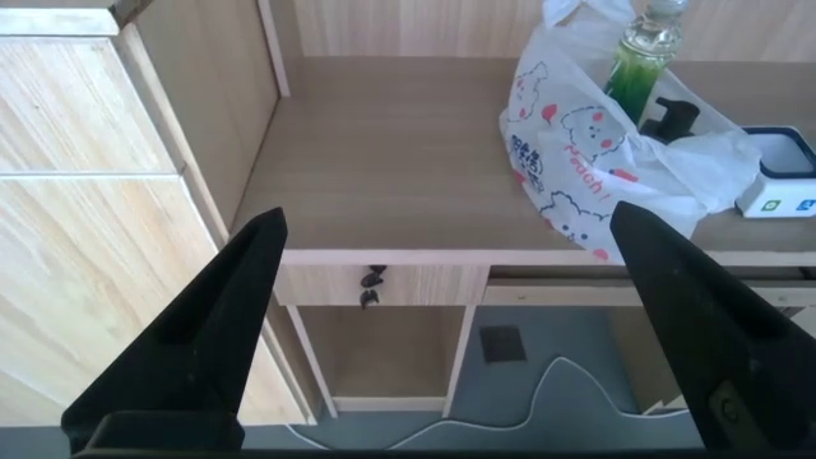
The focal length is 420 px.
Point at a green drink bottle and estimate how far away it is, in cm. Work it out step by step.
Location: (653, 36)
Edges: (621, 40), (666, 64)
Apparent size = sqrt((666 - 621)^2 + (64 - 40)^2) = 51 px
Actual size: about 5.9 cm
Distance = focal length * actual size / apparent size = 420 * 5.9 / 51 = 48.6 cm
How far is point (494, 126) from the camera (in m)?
0.624
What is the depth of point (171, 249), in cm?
50.6
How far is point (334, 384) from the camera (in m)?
0.983
